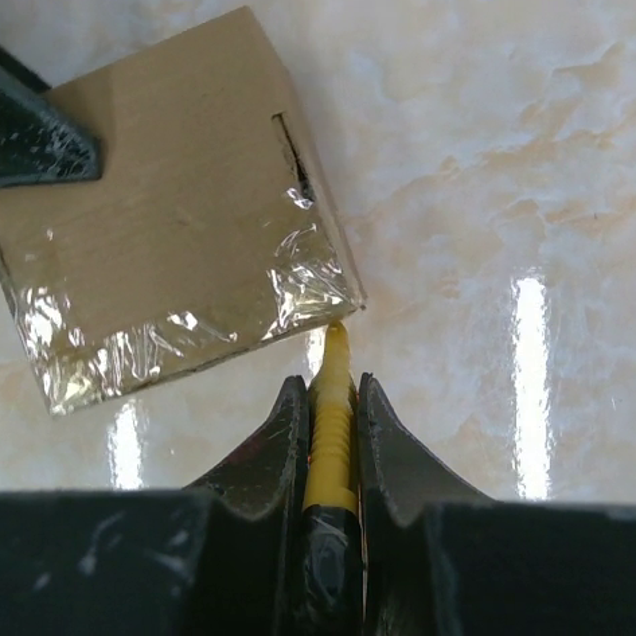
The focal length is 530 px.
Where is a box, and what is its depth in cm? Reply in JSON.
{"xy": [148, 273], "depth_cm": 17.0}
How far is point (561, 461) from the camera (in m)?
0.22
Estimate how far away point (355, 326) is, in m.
0.23
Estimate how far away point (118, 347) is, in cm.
17.3
